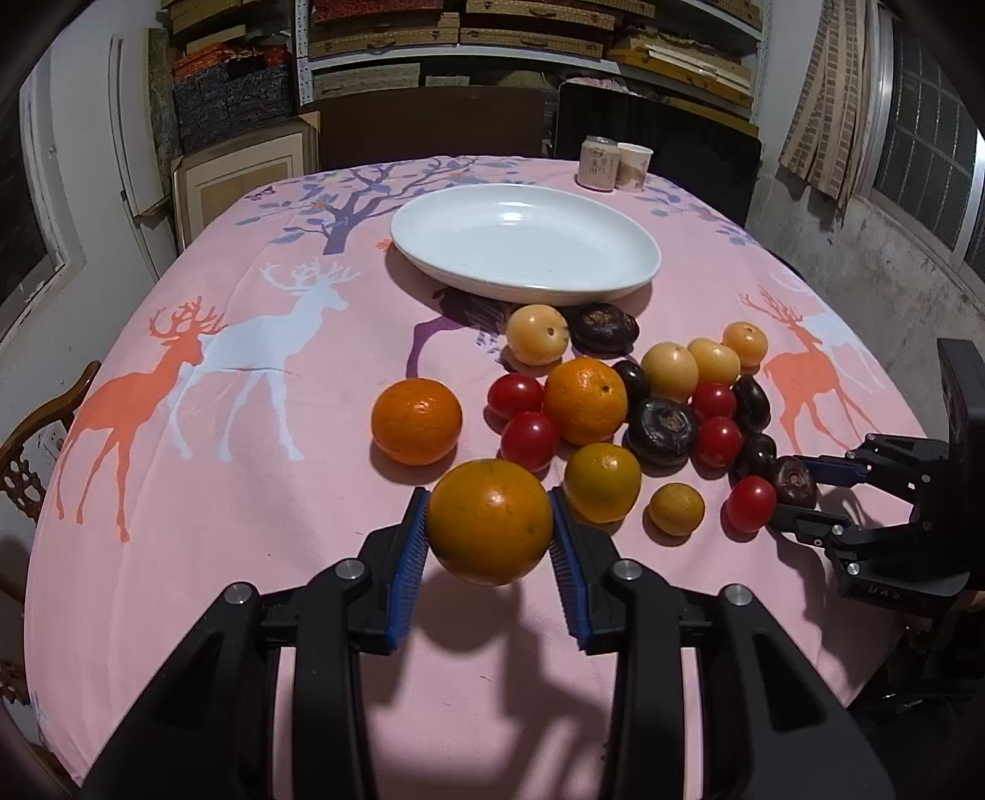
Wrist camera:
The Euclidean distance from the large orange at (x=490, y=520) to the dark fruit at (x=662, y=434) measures 136 millimetres.
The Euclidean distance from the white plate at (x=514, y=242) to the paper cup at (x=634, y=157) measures 367 millimetres.
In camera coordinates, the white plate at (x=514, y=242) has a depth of 357 millimetres.
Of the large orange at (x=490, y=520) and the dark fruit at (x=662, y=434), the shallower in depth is the large orange.
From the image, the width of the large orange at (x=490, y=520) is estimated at 36 millimetres.
